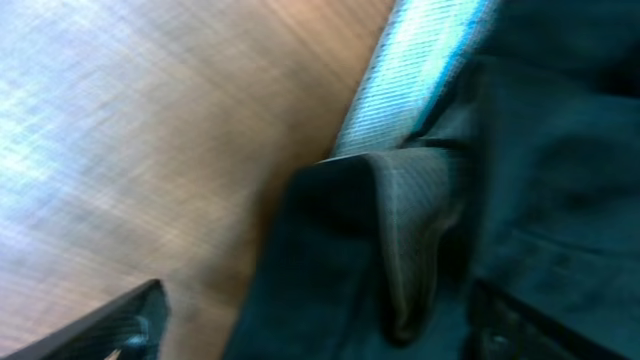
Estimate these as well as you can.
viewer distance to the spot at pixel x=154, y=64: 0.08 meters
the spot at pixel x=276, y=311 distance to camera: 0.12 meters
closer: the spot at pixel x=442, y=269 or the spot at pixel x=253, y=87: the spot at pixel x=253, y=87
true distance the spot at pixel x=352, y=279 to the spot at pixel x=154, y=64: 0.09 meters
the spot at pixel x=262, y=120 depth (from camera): 0.10 meters
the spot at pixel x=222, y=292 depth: 0.12 meters
